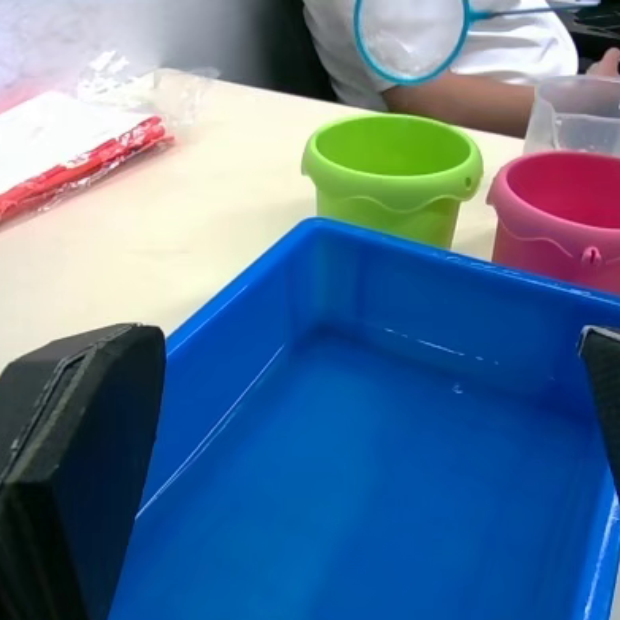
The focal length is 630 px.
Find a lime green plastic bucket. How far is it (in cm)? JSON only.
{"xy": [386, 151], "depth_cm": 44.5}
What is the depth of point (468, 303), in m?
0.334
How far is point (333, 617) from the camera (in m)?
0.246
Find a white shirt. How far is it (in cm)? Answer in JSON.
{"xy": [527, 48], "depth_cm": 81.3}
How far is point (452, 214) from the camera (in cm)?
38.5
